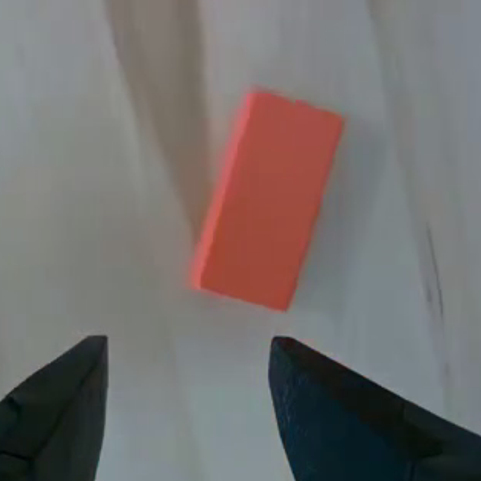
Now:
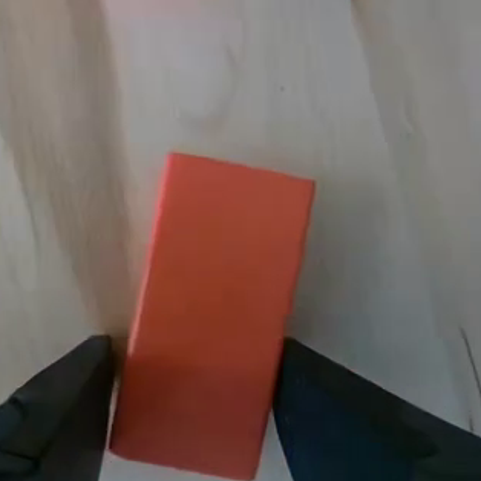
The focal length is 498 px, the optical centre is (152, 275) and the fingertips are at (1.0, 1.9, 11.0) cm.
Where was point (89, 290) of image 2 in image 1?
[179, 191]
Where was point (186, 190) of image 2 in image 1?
[258, 123]
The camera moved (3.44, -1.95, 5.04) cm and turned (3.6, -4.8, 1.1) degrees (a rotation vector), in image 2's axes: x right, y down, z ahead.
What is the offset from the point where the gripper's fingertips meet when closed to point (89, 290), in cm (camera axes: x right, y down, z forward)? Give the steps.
Match in image 1: (179, 191)
Lens distortion: small
With the camera's turn undone = (179, 191) rotated by (-3.6, 4.8, -1.1) degrees = (219, 221)
Disparity in x = 219 - 89 = 130 px
Pixels from centre = 219 - 152 = 67 px
Depth = (focal length * move right - pixels from centre * move ahead) / disparity = (498 * 3.44 - 67 * 5.04) / 130 = (1713.12 - 337.68) / 130 = 1375.44 / 130 = 10.6 cm
Right of the camera = (x - centre x) * depth / focal length = (89 - 152) * 10.6 / 498 = -1.3 cm
Down from the camera = (y - centre y) * depth / focal length = (290 - 275) * 10.6 / 498 = 0.3 cm
Offset = (right, down, depth) - fingertips = (-1.3, 0.3, 10.6) - (1.0, 1.9, 11.0) = (-2.3, -1.6, -0.4) cm
Between the fingers? maybe
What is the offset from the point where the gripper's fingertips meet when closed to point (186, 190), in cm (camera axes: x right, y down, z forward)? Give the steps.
Match in image 1: (258, 123)
Lens distortion: small
With the camera's turn undone = (258, 123) rotated by (-3.6, 4.8, -1.1) degrees = (298, 151)
Disparity in x = 298 - 186 = 112 px
Pixels from centre = 298 - 152 = 146 px
Depth = (focal length * move right - pixels from centre * move ahead) / disparity = (498 * 3.44 - 146 * 5.04) / 112 = (1713.12 - 735.84) / 112 = 977.28 / 112 = 8.7 cm
Right of the camera = (x - centre x) * depth / focal length = (186 - 152) * 8.7 / 498 = 0.6 cm
Down from the camera = (y - centre y) * depth / focal length = (190 - 275) * 8.7 / 498 = -1.5 cm
Offset = (right, down, depth) - fingertips = (0.6, -1.5, 8.7) - (1.0, 1.9, 11.0) = (-0.4, -3.4, -2.3) cm
Between the fingers? no
